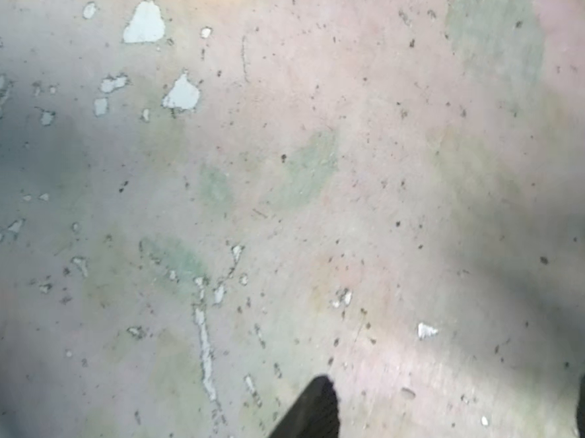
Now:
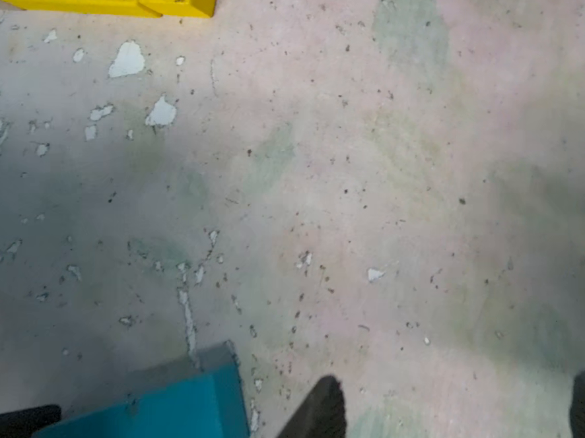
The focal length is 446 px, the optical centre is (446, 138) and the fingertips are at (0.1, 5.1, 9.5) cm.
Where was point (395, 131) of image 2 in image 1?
[465, 158]
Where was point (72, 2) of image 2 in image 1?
out of view
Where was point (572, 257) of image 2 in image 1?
out of view
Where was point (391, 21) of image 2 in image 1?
[470, 15]
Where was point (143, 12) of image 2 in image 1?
out of view
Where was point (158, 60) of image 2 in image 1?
[181, 28]
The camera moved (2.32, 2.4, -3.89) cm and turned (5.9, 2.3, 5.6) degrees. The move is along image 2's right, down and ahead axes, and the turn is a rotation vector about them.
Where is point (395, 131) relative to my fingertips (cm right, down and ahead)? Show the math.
Same point in image 1: (465, 158)
Lens distortion: small
Without the rotation = (465, 158) rotated by (-5.9, -2.3, -5.6) degrees = (451, 203)
Parallax in y = 203 - 131 = 72 px
Pixels from centre = 203 - 138 = 65 px
Depth = (focal length * move down - pixels from centre * move ahead) / parallax = (446 * 2.4 - 65 * (-3.89)) / 72 = (1070.4 - (-252.85)) / 72 = 1323.25 / 72 = 18.4 cm
Right of the camera = (x - centre x) * depth / focal length = (395 - 446) * 18.4 / 446 = -2.1 cm
Down from the camera = (y - centre y) * depth / focal length = (131 - 138) * 18.4 / 446 = -0.3 cm
From the fingertips = (right, down, depth) - fingertips = (-2.1, -0.3, 18.4) - (0.1, 5.1, 9.5) = (-2.2, -5.4, 8.9) cm
Between the fingers? no
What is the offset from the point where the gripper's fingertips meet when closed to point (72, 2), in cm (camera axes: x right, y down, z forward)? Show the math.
Same point in image 1: out of view, so can't triangulate
Depth by eye: about 22.1 cm
Right of the camera: about -18.6 cm
Down from the camera: about -6.3 cm
From the fingertips = (right, down, depth) - fingertips = (-18.6, -6.3, 22.1) - (0.1, 5.1, 9.5) = (-18.7, -11.4, 12.6) cm
Between the fingers? no
